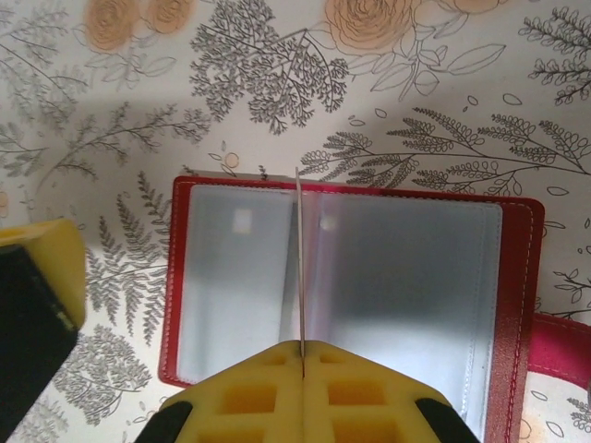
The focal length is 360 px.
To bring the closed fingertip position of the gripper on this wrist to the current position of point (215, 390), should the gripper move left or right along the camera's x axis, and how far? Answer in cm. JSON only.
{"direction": "left", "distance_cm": 1.7}

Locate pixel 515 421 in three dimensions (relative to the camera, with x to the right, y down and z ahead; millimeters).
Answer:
(80, 74, 131)

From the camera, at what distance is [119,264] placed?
0.654 feet

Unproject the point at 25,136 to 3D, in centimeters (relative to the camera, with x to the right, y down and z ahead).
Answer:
(-17.3, -5.4, 22.6)

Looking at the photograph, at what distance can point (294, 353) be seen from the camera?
0.269ft

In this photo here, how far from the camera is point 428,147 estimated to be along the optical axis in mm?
143

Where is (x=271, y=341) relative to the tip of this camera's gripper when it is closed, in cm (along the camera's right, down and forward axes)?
(-1.4, 1.9, 7.0)

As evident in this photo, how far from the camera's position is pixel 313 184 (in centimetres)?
15.9

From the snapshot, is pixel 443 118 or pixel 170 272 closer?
pixel 443 118

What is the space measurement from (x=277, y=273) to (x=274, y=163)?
0.050 m

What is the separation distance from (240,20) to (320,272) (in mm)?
125

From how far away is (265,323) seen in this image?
16.5 cm

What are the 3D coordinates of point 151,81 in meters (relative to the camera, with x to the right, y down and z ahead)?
(-0.078, -0.074, 0.190)

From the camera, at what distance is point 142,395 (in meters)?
0.195

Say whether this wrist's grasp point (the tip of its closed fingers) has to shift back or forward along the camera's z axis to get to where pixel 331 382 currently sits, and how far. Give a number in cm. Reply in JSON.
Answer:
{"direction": "back", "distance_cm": 2.3}

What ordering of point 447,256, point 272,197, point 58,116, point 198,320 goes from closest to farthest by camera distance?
point 447,256, point 272,197, point 198,320, point 58,116

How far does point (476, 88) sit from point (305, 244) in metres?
0.091

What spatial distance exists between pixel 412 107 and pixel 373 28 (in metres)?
0.038

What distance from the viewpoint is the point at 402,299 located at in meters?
0.144

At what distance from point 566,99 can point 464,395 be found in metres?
0.115

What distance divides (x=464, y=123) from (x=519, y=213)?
1.55 inches

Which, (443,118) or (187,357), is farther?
(187,357)

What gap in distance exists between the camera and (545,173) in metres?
0.129

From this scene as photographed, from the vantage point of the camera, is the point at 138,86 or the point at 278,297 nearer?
the point at 278,297

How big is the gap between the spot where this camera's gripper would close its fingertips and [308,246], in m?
0.066

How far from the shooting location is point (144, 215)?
19.3 cm

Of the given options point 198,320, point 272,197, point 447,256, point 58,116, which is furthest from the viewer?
point 58,116
